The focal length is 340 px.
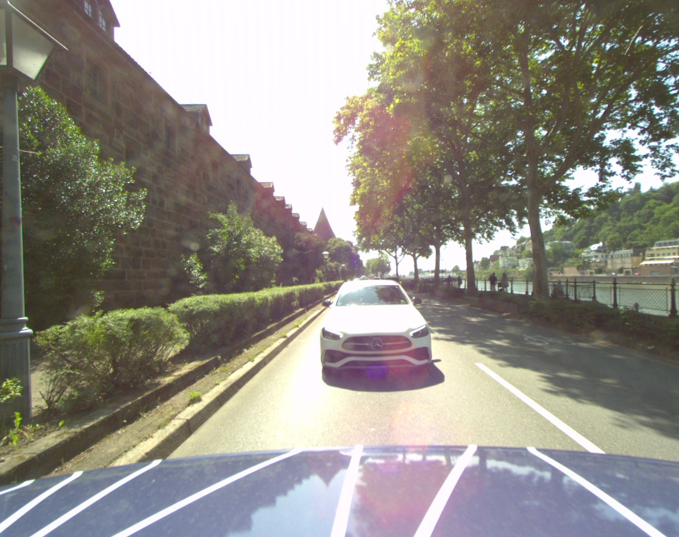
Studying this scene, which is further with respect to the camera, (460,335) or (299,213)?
(299,213)

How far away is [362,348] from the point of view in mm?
5409

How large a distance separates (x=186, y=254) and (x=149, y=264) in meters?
1.99

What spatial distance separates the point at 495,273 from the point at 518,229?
43.5ft

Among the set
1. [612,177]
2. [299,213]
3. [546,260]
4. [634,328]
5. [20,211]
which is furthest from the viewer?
[299,213]

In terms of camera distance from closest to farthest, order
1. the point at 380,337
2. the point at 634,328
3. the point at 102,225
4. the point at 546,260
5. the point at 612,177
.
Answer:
the point at 380,337, the point at 634,328, the point at 102,225, the point at 546,260, the point at 612,177

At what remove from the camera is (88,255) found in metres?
7.87

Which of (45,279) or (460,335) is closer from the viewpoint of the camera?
(45,279)

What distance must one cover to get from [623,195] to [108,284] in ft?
87.6

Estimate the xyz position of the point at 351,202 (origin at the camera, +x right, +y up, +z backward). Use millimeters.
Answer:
(1423, 7155, -36811)

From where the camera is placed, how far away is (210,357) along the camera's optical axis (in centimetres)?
586

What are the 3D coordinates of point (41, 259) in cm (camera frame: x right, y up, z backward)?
(-567, 17, -679)

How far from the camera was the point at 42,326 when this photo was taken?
23.1 feet

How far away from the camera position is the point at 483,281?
32327 mm

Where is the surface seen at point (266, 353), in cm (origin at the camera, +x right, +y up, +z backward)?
(-145, -171, -682)

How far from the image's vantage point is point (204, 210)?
1781 centimetres

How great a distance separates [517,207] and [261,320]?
99.1ft

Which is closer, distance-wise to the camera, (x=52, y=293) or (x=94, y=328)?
(x=94, y=328)

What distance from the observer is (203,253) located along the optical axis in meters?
14.8

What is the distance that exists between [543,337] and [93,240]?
1135 centimetres

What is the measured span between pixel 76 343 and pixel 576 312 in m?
10.6

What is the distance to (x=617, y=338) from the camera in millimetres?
7511

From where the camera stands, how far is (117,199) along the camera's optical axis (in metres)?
8.36
